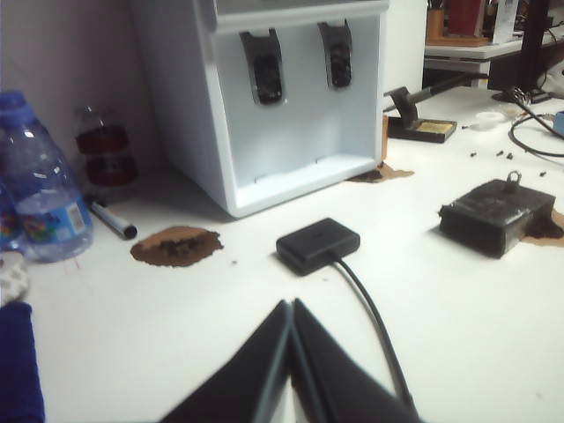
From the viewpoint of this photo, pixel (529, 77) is 81.3 centimeters away.
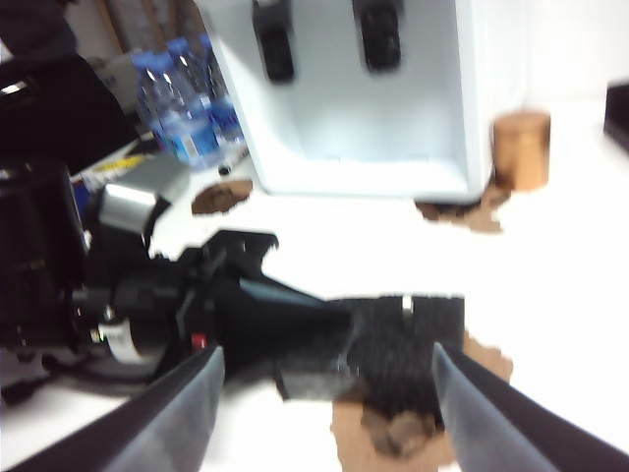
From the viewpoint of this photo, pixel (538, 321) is 28.1 centimeters away.
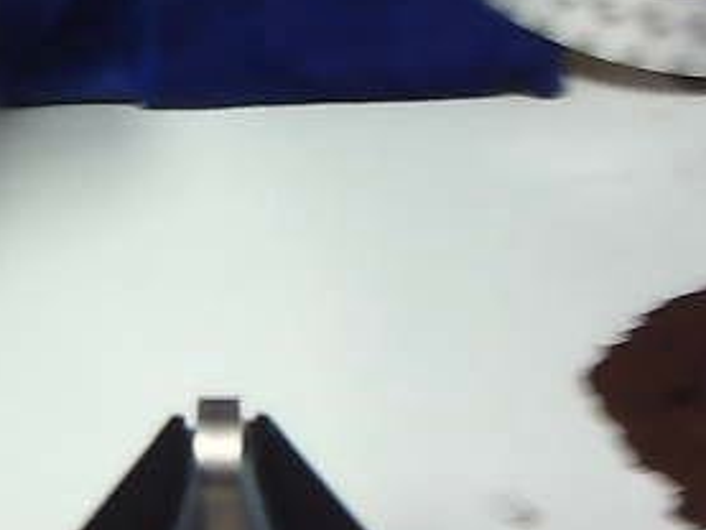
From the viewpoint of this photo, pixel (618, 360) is 31.1 centimeters away.
